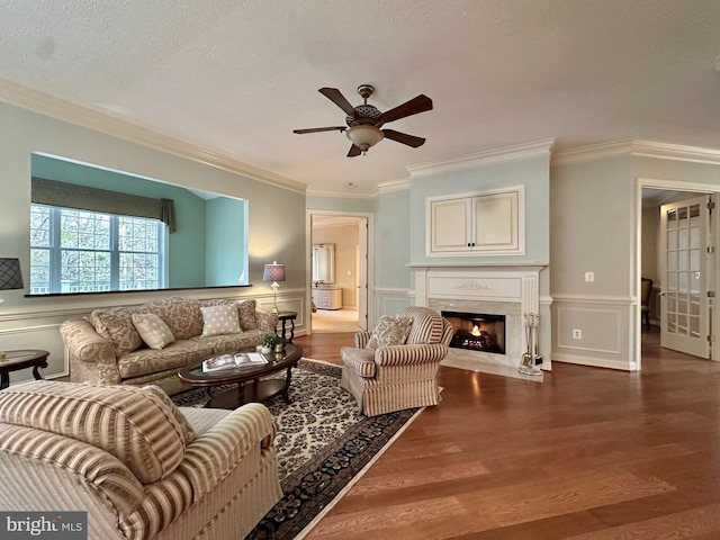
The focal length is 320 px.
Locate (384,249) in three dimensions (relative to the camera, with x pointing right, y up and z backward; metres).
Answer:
(0.45, 0.39, -6.03)

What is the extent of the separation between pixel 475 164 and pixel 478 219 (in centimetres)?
76

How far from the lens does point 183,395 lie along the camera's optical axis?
315cm

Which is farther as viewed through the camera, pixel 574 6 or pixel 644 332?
pixel 644 332

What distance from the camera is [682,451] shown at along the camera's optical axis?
7.17 feet

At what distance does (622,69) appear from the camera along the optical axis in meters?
2.49

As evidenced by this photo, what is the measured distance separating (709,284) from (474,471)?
4.80 metres

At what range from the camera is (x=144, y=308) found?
11.4ft

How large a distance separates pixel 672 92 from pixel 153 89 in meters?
4.56

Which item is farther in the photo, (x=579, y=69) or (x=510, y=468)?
(x=579, y=69)

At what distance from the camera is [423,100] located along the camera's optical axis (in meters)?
2.20

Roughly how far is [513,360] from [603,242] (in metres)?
1.90

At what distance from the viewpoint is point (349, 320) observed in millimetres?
7828

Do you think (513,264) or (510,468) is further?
(513,264)

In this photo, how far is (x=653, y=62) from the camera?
2.41 m

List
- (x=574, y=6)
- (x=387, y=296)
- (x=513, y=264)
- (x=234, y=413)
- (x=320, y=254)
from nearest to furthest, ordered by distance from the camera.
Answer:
(x=234, y=413), (x=574, y=6), (x=513, y=264), (x=387, y=296), (x=320, y=254)

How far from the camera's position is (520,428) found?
8.27ft

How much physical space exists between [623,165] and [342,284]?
7334mm

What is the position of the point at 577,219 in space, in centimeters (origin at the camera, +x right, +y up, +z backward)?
(287, 66, -424)

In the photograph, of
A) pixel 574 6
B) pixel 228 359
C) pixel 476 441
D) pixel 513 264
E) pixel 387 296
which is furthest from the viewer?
pixel 387 296

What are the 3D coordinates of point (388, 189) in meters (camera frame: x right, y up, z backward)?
(0.52, 1.47, -5.86)

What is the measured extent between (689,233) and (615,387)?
10.0 feet

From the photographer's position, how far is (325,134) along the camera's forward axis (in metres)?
3.69
